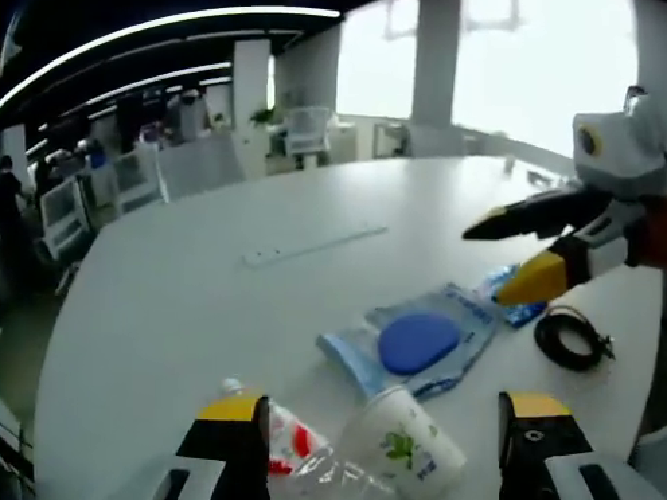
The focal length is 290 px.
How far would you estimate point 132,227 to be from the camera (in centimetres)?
70.8

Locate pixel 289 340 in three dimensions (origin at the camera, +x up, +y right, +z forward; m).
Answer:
(-0.108, -0.055, 0.329)

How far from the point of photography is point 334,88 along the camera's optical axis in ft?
13.48

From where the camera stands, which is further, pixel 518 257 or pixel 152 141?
pixel 152 141

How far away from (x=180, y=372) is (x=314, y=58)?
5427 millimetres

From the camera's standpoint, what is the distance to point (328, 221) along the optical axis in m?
0.64

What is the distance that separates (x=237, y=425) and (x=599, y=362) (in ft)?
1.38

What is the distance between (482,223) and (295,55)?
20.360 feet

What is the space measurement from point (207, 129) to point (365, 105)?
2.22 metres

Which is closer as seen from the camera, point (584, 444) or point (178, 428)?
point (584, 444)

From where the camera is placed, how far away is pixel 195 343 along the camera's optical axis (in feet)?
1.07

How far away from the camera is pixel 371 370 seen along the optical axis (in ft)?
0.89

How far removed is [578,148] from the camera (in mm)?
154

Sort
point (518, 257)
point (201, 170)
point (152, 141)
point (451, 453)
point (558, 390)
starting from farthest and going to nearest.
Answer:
point (152, 141), point (201, 170), point (518, 257), point (558, 390), point (451, 453)

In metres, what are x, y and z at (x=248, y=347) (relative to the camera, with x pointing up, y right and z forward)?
(-0.114, -0.106, 0.320)

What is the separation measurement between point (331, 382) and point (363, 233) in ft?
1.16

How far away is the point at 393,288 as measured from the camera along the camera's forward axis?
0.41 meters

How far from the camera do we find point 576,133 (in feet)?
0.49

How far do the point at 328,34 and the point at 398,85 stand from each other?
2.02 m

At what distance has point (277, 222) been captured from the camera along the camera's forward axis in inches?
25.21

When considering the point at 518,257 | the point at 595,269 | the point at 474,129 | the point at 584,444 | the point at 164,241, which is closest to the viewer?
the point at 584,444

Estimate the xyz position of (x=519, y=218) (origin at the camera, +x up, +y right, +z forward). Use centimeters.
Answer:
(3.1, 16.0, 20.9)

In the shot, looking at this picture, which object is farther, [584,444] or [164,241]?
[164,241]
